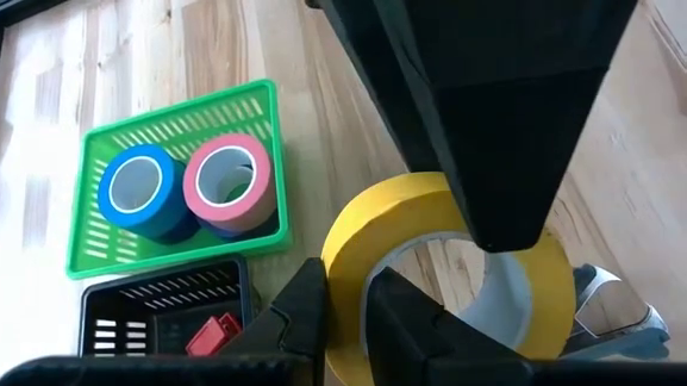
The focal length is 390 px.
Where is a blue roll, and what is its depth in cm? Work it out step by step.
Pixel: (141, 194)
Endpoints: (132, 148), (154, 239)
Size in the image = √((154 - 132)² + (239 - 148)²) = 94 px
Real size ≈ 6.7 cm
Distance from the camera = focal length · real size / size in the image = 390 · 6.7 / 94 = 27.8 cm
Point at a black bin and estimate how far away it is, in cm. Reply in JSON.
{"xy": [145, 310], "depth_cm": 27.0}
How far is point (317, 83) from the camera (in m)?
0.31
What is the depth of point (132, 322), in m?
0.26
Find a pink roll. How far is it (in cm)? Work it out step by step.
Pixel: (230, 162)
Endpoints: (229, 135), (229, 230)
Size in the image = 230 - 135 = 95 px
Real size ≈ 6.3 cm
Distance from the camera = focal length · real size / size in the image = 390 · 6.3 / 95 = 25.9 cm
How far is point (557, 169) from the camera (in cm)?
7.0
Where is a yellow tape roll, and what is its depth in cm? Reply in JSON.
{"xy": [405, 209], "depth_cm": 8.5}
